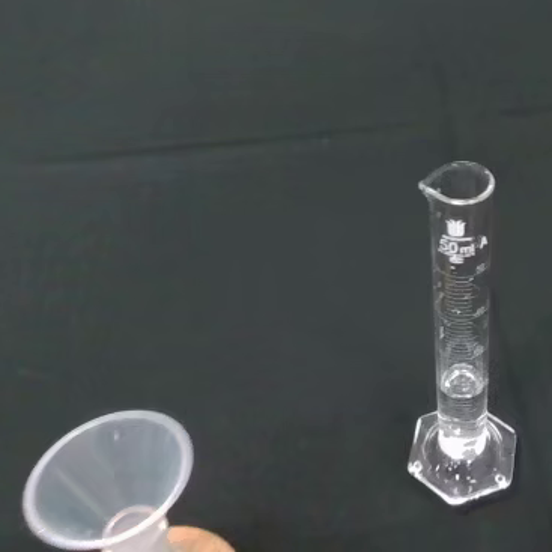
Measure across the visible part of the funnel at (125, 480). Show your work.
Physical size ≈ 6.2 cm
Opposite edges: (27, 480), (187, 480)
Size in pixels = 187 − 27 = 160 px
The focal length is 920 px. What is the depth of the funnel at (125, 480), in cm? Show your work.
Distance = focal length × physical size ÷ size in pixels = 920 × 6.2 ÷ 160 = 35.6 cm
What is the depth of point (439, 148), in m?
0.72
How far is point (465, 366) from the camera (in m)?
0.45
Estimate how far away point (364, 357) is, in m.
0.56
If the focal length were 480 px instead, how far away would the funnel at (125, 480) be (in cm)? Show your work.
Distance = focal length × physical size ÷ size in pixels = 480 × 6.2 ÷ 160 = 18.6 cm
